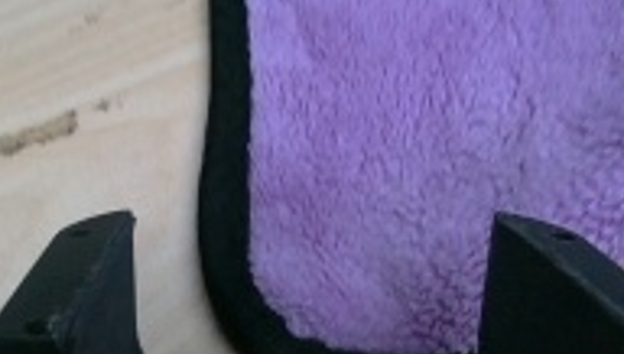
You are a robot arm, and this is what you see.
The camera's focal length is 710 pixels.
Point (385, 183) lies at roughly 5.6 inches from the camera.
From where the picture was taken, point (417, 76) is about 6.3 inches away.
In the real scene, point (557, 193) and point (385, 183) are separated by 1.3 inches, point to point.
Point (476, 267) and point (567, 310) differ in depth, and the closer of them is point (567, 310).
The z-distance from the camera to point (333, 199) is 5.5 inches.
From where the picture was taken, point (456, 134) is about 5.9 inches away.
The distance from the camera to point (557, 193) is 5.0 inches.
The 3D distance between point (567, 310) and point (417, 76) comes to 3.5 inches.
